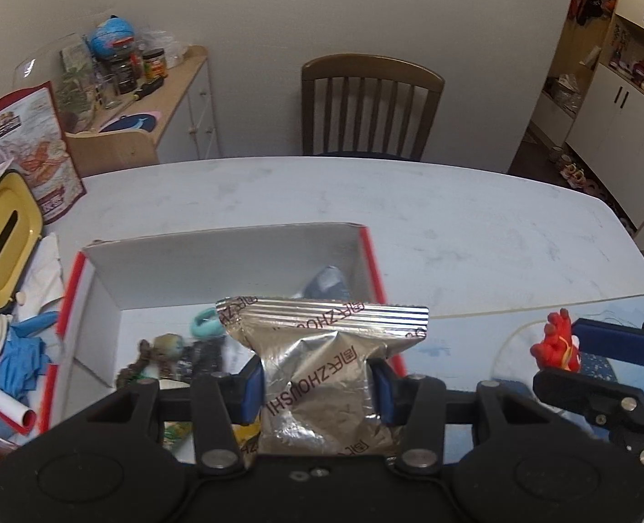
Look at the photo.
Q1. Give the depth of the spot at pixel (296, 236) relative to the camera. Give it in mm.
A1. ~289mm

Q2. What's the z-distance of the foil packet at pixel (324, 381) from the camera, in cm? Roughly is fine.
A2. ~12cm

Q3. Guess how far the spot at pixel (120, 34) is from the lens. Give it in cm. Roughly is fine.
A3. ~63cm

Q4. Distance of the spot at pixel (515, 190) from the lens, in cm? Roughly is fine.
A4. ~51cm

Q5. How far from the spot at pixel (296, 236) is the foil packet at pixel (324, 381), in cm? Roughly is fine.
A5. ~18cm

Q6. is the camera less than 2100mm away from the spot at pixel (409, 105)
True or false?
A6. true

